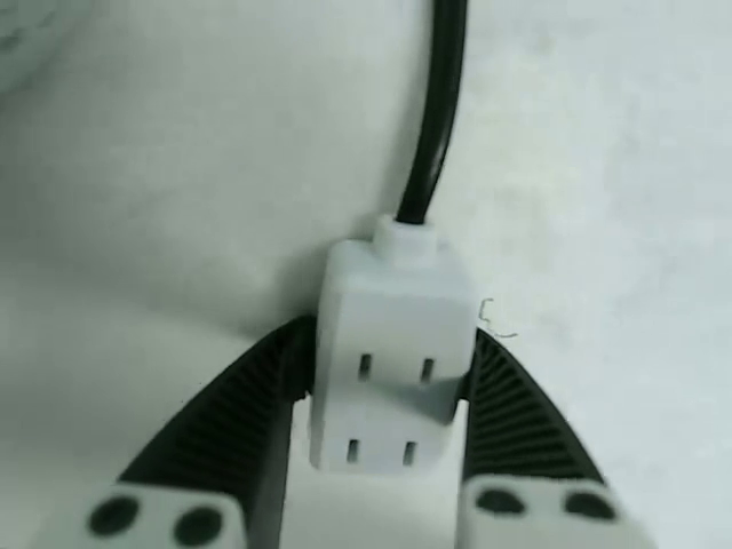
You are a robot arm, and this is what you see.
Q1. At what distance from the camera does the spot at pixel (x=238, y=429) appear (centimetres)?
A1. About 9.5 cm from the camera.

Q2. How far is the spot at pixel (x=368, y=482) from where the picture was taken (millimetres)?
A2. Its depth is about 166 mm.

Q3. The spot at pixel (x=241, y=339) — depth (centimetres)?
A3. Roughly 12.8 cm.

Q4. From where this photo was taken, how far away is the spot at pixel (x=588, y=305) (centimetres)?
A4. It's roughly 12.1 cm from the lens.

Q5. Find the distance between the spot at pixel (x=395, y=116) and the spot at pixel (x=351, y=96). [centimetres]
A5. The distance is about 0.9 cm.

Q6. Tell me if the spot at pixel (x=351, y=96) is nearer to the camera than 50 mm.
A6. No.

